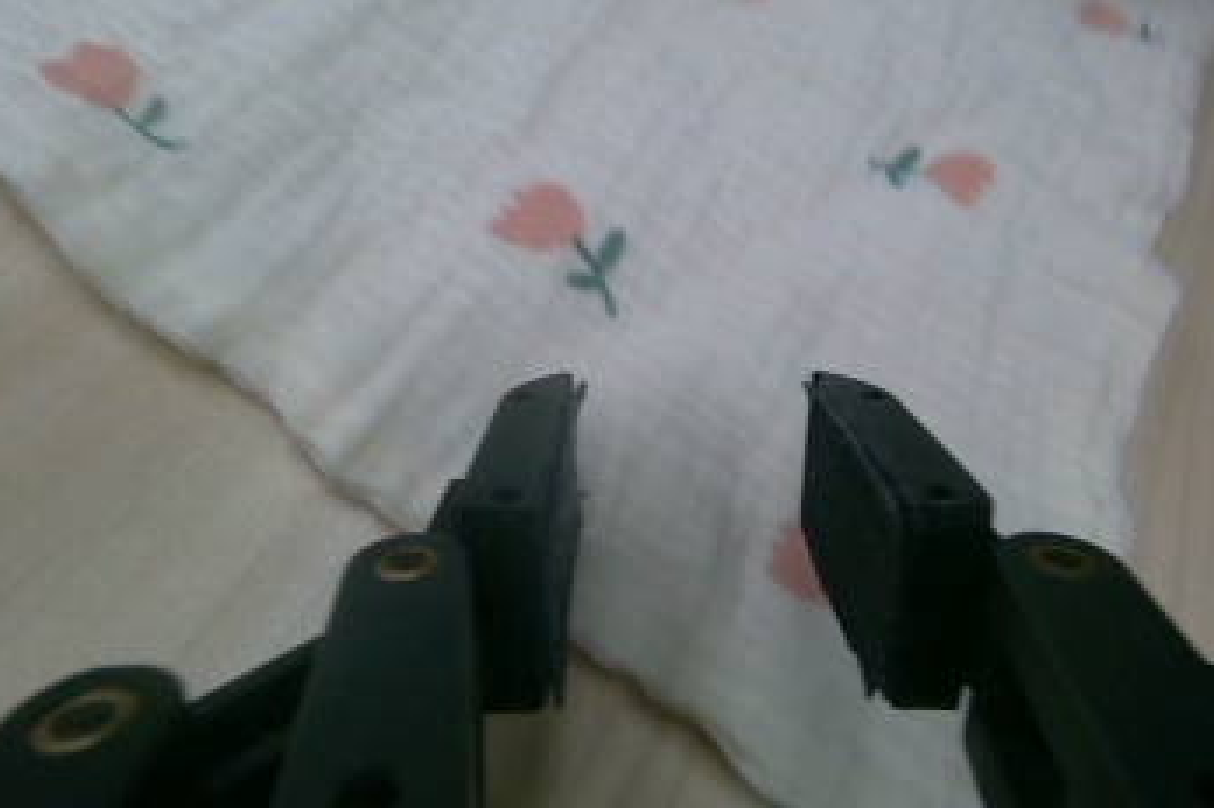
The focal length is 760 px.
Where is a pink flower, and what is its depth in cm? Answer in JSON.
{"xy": [96, 75], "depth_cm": 13.7}
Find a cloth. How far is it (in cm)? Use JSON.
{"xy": [432, 187], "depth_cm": 14.3}
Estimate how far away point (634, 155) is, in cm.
15.7
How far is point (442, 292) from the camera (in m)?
0.134
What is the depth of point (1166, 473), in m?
0.152
